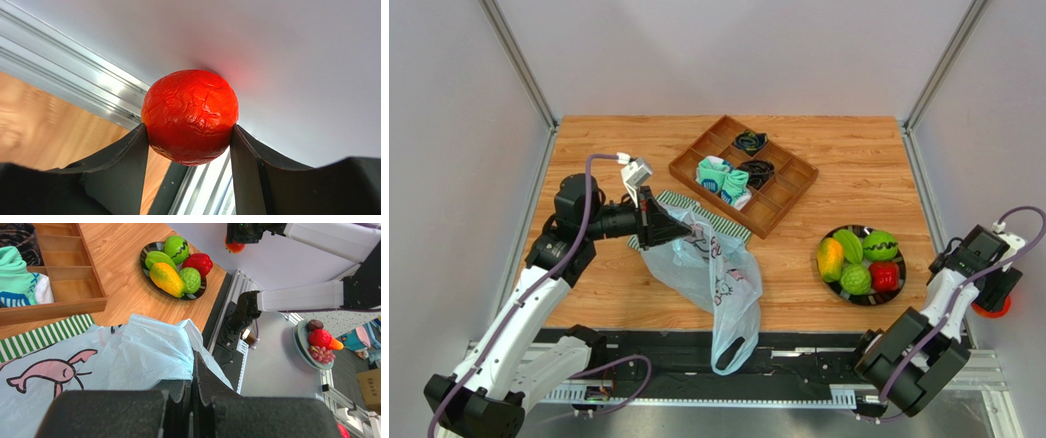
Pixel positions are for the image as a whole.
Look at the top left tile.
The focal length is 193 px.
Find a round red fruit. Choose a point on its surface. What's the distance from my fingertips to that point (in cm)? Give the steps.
Where the fingertips would meet: at (187, 129), depth ≈ 14.9 cm
Round red fruit: at (190, 116), depth ≈ 12.3 cm
Forward = object depth - fingertip depth = 12.3 - 14.9 = -2.6 cm
Right of the fingertips ≈ 0.2 cm
Down from the fingertips ≈ -1.1 cm
Total distance = √(forward² + right² + down²) = √((-2.6)² + 0.2² + (-1.1)²) = 2.8 cm
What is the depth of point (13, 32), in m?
0.215
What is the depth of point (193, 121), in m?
0.123
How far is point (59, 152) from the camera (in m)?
0.199
